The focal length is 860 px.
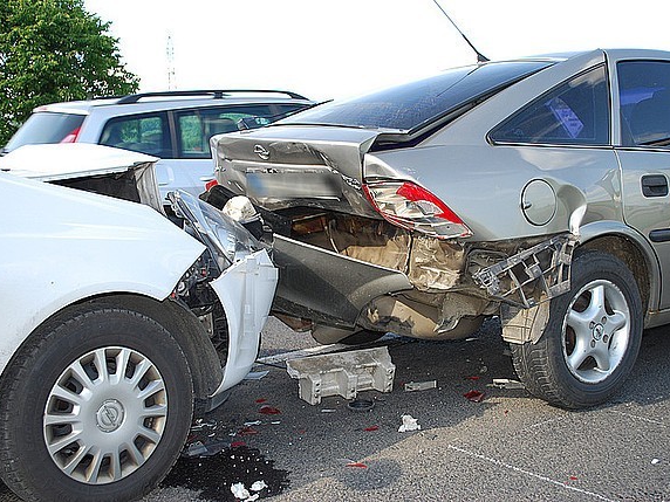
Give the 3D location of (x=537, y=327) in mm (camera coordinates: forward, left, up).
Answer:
(4170, -985, -371)

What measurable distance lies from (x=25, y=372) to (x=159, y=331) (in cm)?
54

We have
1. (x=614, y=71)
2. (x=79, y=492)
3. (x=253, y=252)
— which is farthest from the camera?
(x=614, y=71)

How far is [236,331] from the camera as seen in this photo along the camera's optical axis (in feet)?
12.1

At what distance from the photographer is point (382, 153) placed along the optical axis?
3.83 metres

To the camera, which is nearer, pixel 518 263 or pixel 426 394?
pixel 518 263

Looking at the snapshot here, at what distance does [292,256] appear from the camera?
13.9 ft

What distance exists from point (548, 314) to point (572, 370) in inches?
15.0

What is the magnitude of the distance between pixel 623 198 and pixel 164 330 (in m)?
2.49

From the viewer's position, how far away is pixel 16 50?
92.5ft

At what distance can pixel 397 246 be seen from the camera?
4267 millimetres

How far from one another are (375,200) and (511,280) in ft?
2.55

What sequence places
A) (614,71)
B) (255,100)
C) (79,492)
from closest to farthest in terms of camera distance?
(79,492) < (614,71) < (255,100)

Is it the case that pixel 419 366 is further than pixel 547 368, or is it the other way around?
pixel 419 366

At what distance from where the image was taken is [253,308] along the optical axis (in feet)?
12.4

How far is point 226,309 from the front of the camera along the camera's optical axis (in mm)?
3653

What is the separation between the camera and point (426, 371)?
5.27 metres

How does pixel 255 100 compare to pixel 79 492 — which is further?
pixel 255 100

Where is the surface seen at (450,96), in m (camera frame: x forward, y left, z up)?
(4.38, -0.59, 0.79)

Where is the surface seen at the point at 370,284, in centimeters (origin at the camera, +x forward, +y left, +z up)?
(412, -17, -16)

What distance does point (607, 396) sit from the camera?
450 cm

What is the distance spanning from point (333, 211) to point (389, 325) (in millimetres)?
663

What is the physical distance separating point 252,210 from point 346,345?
5.48 ft
